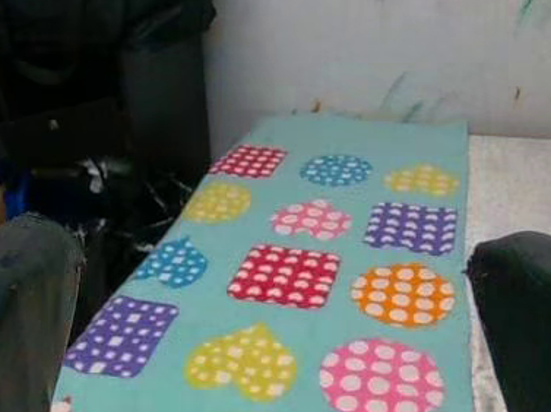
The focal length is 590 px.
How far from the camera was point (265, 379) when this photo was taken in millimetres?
634

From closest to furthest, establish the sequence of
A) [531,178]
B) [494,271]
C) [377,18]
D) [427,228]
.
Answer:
1. [494,271]
2. [427,228]
3. [531,178]
4. [377,18]

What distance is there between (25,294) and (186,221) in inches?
34.36

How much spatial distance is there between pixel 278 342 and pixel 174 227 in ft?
1.026

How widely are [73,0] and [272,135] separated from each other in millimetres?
463

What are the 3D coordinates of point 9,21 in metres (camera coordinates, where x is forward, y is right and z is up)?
(1.005, -0.461, 0.320)

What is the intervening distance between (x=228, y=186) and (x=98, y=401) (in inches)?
19.55

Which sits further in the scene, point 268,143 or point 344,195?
point 268,143

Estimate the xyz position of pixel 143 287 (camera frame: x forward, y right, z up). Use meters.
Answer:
(0.787, -0.177, -0.110)

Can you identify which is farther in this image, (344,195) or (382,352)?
(344,195)

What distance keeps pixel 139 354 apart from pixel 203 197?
37.5cm

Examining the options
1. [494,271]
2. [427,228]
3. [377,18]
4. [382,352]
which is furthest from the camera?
[377,18]

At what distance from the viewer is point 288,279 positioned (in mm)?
793

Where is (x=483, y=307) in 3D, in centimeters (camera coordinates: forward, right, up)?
(10.4, 3.5, -1.7)

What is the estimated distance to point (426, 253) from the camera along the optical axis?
0.839m

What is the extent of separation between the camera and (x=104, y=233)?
980 millimetres

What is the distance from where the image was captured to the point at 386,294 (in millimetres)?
761

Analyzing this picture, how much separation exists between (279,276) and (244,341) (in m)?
0.136

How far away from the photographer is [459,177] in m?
1.040

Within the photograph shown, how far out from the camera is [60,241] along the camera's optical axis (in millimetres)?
89

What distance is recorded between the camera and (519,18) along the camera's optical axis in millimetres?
1154

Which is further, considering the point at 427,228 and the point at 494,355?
the point at 427,228

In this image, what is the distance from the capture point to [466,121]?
1258 millimetres
